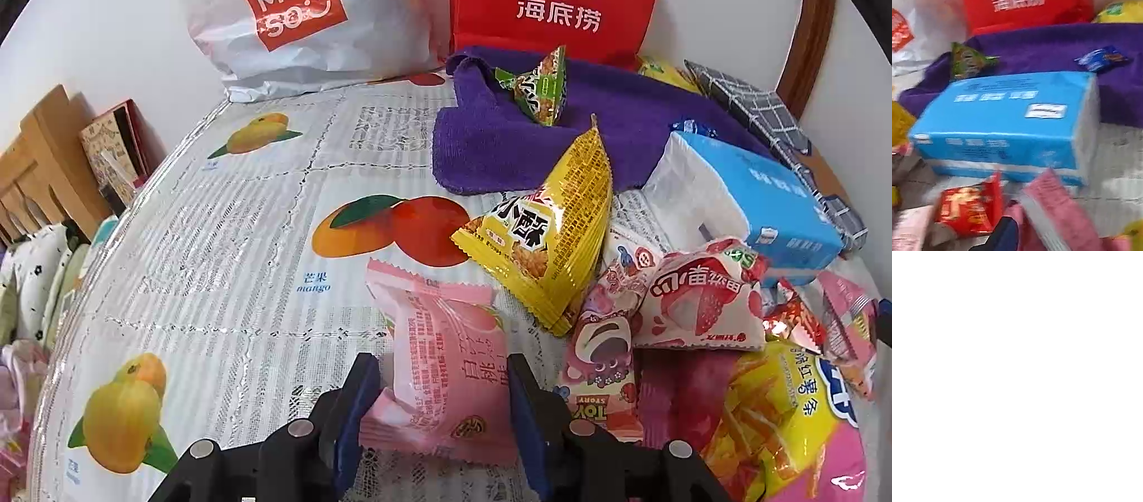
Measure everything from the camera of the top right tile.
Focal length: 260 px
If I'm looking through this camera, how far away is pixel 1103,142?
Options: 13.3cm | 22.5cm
22.5cm
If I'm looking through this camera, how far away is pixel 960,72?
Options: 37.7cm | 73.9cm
37.7cm
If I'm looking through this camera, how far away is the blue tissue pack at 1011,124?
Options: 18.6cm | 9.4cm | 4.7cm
18.6cm
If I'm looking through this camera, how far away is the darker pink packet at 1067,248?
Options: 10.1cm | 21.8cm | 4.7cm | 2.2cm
10.1cm
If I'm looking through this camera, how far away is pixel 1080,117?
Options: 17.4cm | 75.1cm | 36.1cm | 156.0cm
17.4cm
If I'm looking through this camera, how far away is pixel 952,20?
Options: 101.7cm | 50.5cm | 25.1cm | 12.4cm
50.5cm
